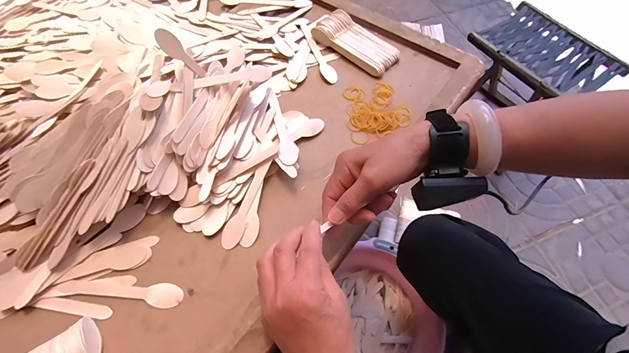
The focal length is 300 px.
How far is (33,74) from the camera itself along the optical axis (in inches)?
19.59

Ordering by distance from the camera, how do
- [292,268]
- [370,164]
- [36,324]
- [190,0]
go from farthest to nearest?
[190,0] → [36,324] → [370,164] → [292,268]

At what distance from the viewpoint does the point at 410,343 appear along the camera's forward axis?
0.729m

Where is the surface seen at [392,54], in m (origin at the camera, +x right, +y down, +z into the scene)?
(0.140, -0.221, 0.547)

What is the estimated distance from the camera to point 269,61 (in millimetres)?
559

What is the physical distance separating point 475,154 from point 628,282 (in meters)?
0.903

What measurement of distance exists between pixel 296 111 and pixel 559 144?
13.68 inches

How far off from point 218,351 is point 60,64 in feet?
1.709

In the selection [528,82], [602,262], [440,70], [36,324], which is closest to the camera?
[36,324]

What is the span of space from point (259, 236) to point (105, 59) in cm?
40.3

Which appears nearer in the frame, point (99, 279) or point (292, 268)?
point (292, 268)

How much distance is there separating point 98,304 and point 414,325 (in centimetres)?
68.1

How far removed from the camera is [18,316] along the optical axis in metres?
0.368

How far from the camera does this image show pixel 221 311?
363mm

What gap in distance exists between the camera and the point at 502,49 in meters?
0.772

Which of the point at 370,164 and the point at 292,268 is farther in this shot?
the point at 370,164

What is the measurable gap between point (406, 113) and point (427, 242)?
21.0 cm

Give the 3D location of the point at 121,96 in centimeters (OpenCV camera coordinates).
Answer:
(-28.2, -11.7, 44.3)

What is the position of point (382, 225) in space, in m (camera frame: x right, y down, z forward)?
(0.193, 0.140, 0.860)

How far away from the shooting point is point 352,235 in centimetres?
38.5

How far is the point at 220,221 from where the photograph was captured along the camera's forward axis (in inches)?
16.28

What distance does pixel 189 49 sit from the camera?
0.532 m

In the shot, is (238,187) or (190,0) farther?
(190,0)
